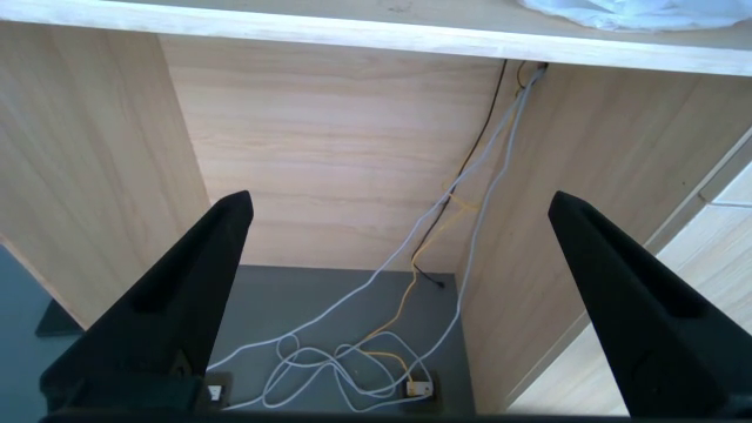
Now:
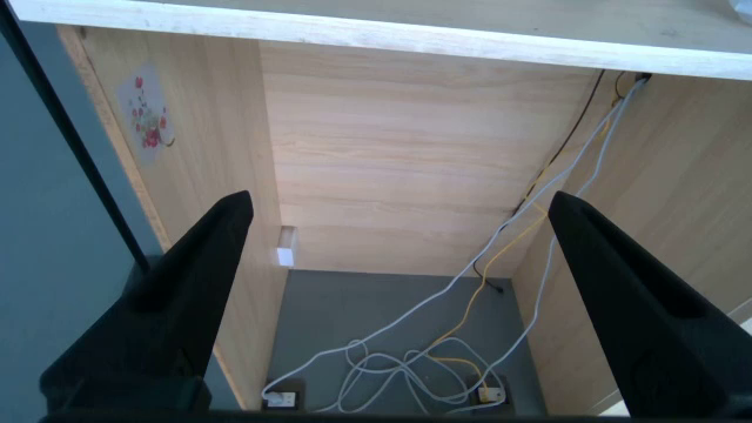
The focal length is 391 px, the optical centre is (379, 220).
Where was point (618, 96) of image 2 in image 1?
[520, 86]
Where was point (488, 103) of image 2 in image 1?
[396, 95]
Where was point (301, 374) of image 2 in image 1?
[225, 367]
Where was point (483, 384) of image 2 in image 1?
[408, 378]
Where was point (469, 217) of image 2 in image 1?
[401, 212]
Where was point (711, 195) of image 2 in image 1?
[585, 183]
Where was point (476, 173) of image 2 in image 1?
[398, 166]
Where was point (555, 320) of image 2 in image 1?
[481, 315]
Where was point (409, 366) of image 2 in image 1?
[338, 360]
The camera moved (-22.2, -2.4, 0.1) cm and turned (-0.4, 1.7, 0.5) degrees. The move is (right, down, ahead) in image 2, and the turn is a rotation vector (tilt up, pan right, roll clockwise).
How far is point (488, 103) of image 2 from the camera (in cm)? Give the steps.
In image 1: (396, 95)
Lens distortion: small
With the camera's turn undone = (396, 95) rotated by (0.4, -1.7, -0.5) degrees = (383, 92)
Shift in x = 383 − 488 = -105 px
Pixels from centre = 383 − 379 = 4 px
Depth = (focal length × move right − pixels from centre × move ahead) / shift = (391 × (-22.2) − 4 × 0.1) / (-105) = (-8680.2 − 0.4) / (-105) = -8680.6 / (-105) = 82.7 cm
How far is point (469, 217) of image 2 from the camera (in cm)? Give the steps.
In image 1: (401, 212)
Lens distortion: small
With the camera's turn undone = (401, 212) rotated by (0.4, -1.7, -0.5) degrees = (389, 209)
Shift in x = 389 − 469 = -80 px
Pixels from centre = 389 − 379 = 10 px
Depth = (focal length × move right − pixels from centre × move ahead) / shift = (391 × (-22.2) − 10 × 0.1) / (-80) = (-8680.2 − 1) / (-80) = -8681.2 / (-80) = 108.5 cm
